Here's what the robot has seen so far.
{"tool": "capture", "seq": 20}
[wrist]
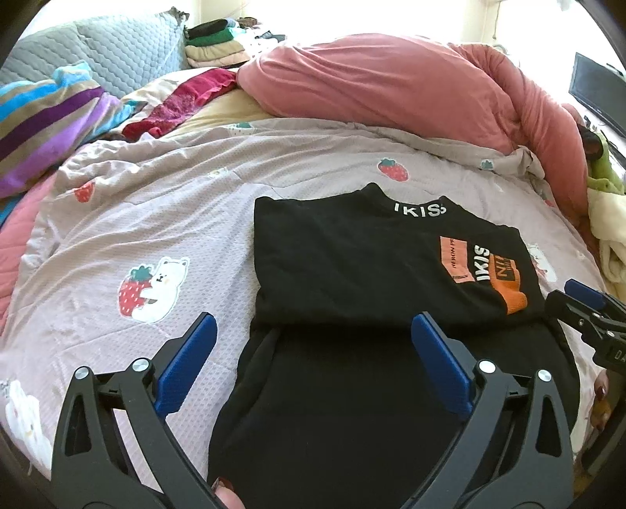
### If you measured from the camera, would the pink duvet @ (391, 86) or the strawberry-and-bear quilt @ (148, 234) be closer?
the strawberry-and-bear quilt

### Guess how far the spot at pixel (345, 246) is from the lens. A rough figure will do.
approx. 10 inches

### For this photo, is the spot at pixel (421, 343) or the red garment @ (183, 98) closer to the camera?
the spot at pixel (421, 343)

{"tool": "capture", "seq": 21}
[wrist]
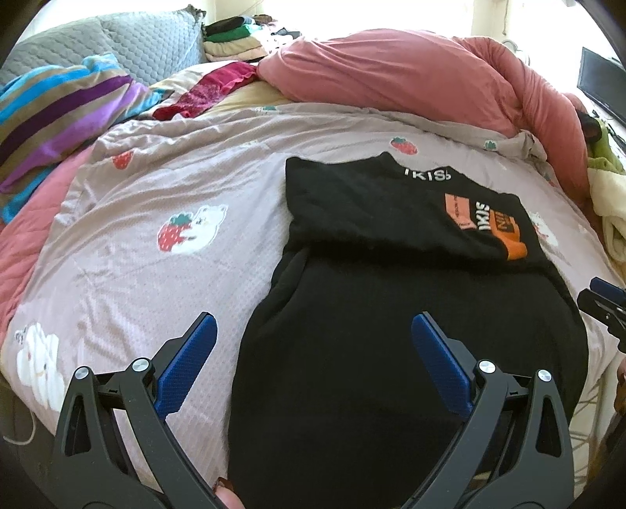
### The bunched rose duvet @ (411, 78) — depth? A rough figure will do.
approx. 17 inches

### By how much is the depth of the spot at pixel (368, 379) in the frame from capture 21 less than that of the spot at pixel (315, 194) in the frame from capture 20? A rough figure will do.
8 inches

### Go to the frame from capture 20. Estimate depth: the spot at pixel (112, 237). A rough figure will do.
approx. 10 inches

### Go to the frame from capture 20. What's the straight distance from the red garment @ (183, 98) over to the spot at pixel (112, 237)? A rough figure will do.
approx. 24 inches

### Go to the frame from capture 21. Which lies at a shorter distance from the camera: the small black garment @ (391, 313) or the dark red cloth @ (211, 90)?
the small black garment

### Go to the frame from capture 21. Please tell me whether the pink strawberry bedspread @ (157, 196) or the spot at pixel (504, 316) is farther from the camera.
the pink strawberry bedspread @ (157, 196)

